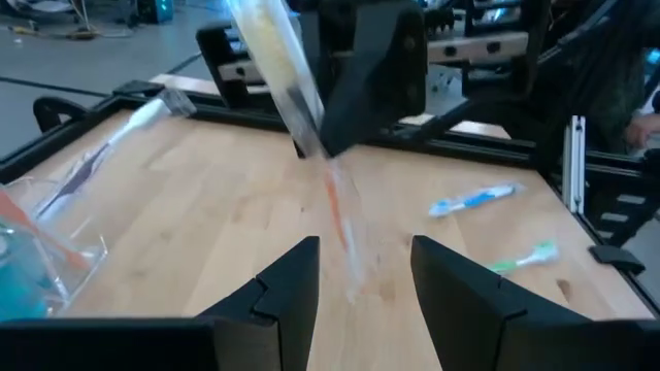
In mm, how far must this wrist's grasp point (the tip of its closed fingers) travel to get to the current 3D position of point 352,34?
124

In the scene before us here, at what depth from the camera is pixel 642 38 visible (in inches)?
18.04

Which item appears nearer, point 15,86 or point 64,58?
point 15,86

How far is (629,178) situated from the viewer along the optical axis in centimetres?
57.1

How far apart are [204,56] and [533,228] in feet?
1.435

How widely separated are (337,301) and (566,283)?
259 mm

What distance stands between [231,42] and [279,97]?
0.337ft

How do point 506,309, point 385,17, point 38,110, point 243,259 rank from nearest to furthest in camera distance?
point 506,309
point 385,17
point 243,259
point 38,110

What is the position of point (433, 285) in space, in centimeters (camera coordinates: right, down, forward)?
(2.6, 2.5, 8.7)

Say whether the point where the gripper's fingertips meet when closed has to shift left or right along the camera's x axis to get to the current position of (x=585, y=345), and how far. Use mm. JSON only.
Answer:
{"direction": "right", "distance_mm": 22}

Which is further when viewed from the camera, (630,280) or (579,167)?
(579,167)

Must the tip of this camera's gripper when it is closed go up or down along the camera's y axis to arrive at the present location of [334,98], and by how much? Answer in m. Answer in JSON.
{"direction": "up", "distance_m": 0.055}

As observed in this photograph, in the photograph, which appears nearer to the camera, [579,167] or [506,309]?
[506,309]

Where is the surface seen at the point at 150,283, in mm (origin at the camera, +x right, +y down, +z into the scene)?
(-164, 86, 299)

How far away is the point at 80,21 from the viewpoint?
3.514 meters

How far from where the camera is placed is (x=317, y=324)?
28.9 cm

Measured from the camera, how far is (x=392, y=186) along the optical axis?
1.563 feet

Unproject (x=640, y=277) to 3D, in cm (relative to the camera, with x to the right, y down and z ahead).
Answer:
(36.7, 10.6, 39.4)

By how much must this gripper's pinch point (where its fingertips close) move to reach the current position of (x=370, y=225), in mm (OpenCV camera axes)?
(36, 25, 293)

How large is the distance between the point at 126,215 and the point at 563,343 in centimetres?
40.7

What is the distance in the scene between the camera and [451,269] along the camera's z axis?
79 millimetres

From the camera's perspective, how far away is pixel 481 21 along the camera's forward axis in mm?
163

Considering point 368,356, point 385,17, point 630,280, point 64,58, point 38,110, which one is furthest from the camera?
point 64,58

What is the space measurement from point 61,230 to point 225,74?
0.269 metres

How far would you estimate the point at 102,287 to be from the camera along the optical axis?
290 millimetres

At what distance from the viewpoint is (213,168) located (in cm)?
45.4

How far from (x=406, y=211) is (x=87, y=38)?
13.373 ft
